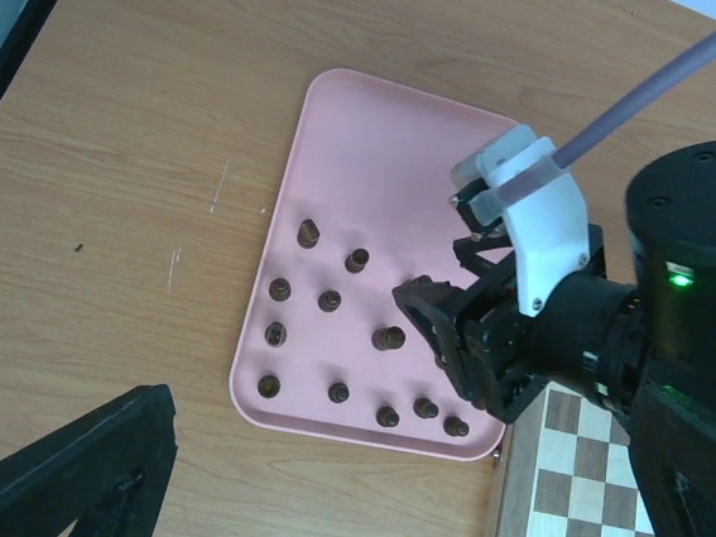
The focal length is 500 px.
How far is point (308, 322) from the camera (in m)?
0.392
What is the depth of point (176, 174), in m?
0.397
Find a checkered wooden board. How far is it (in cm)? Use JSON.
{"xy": [585, 488], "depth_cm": 38.9}
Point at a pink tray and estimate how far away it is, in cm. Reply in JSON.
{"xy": [376, 147], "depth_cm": 44.3}
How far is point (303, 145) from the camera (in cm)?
42.7
